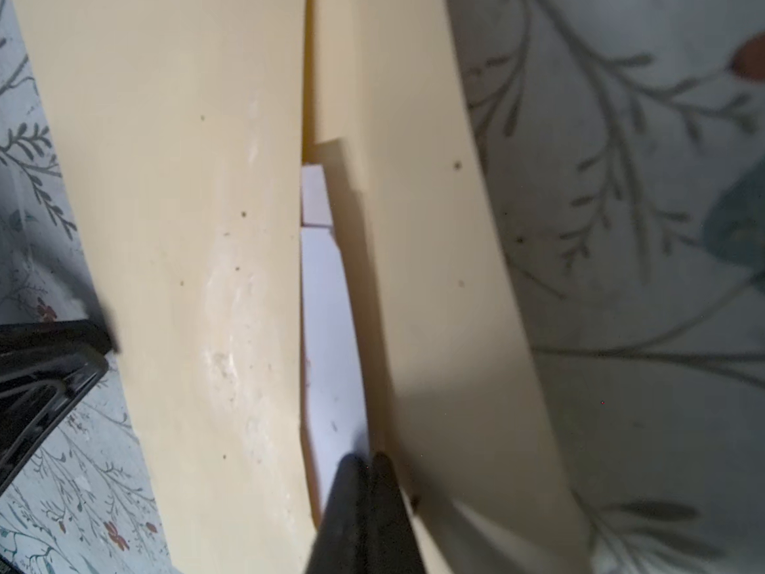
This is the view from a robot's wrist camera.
[request] Could you estimate how far the tan envelope is from the fingertips of the gripper (m)?
[reply] 0.092
